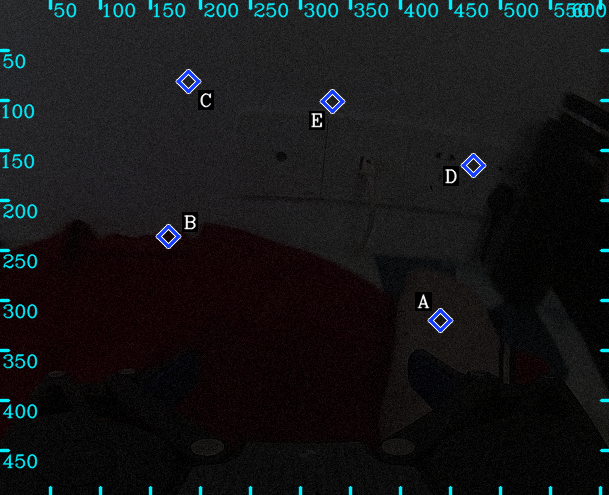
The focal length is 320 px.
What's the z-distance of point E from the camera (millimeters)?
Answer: 280 mm
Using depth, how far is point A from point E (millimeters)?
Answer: 209 mm
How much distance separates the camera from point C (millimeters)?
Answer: 263 mm
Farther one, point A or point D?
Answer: point D
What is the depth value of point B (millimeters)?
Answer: 315 mm
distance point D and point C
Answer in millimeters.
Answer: 297 mm
